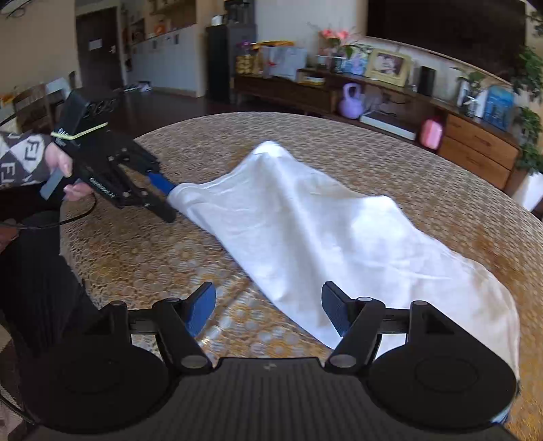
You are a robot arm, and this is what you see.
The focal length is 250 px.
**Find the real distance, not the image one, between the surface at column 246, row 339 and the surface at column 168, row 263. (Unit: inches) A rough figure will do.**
5 inches

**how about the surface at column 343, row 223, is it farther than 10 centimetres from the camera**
Yep

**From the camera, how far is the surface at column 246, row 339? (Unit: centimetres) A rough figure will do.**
20 centimetres

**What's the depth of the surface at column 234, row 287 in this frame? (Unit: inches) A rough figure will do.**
9 inches

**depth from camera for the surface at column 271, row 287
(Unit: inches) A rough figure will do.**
9 inches

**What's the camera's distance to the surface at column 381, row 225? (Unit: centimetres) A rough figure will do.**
25 centimetres

